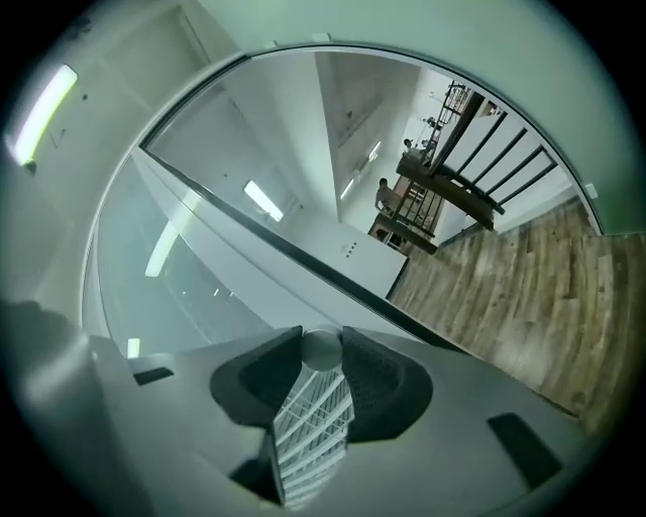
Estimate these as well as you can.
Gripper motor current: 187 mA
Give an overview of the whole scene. A wide fisheye view shows a tilted indoor space with pale walls, bright ceiling lights and a brown floor on the right. Dark railings and some distant furniture appear near the upper right. A grey gripper body with two dark fingers fills the lower part of the picture.
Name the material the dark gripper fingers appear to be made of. Black rubber or plastic
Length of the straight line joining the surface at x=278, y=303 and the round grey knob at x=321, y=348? Taking depth into account, the surface at x=278, y=303 and the round grey knob at x=321, y=348 are 63 millimeters apart.
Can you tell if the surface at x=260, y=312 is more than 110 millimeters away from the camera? yes
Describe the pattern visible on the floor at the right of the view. Wood-grain planks
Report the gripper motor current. 187 mA
